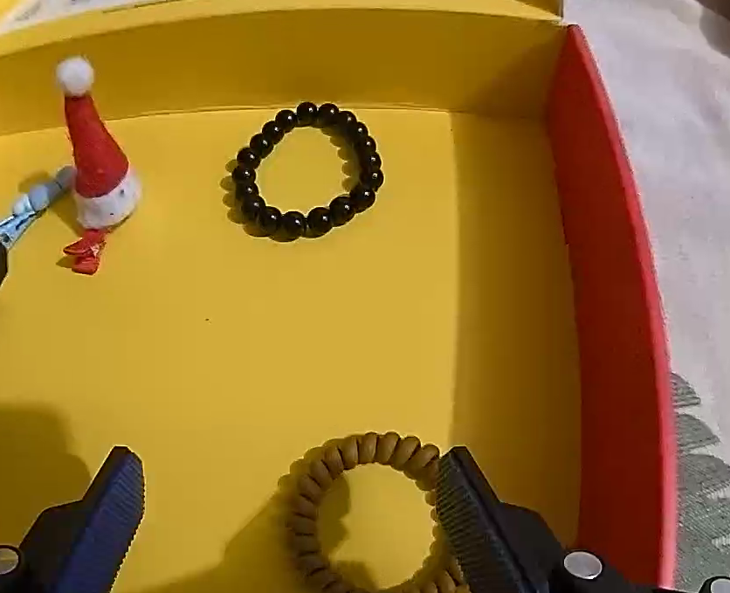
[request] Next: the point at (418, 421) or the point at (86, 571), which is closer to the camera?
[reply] the point at (86, 571)
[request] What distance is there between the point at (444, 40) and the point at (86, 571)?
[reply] 0.215 m
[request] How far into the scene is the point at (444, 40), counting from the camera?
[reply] 0.204 m
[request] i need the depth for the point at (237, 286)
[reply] 0.191 m
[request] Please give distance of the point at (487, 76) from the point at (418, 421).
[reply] 0.147 m
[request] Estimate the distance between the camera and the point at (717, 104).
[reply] 0.234 m
